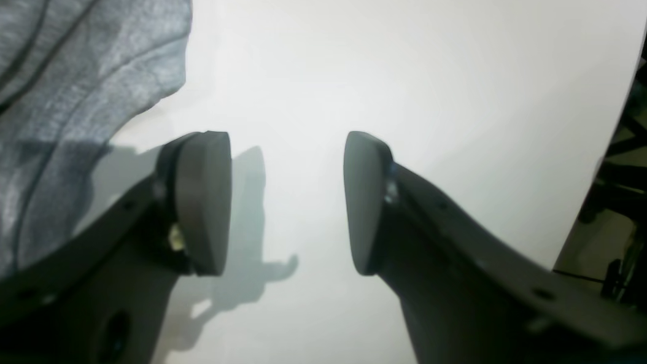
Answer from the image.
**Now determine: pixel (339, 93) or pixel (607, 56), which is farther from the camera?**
pixel (607, 56)

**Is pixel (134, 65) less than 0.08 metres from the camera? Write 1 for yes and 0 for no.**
0

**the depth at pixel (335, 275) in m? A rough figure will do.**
0.23 metres

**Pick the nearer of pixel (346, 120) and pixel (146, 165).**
pixel (146, 165)

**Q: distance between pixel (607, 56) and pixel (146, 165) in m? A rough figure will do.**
0.37 metres

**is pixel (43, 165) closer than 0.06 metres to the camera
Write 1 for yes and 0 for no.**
0

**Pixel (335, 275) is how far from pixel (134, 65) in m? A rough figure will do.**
0.17 metres

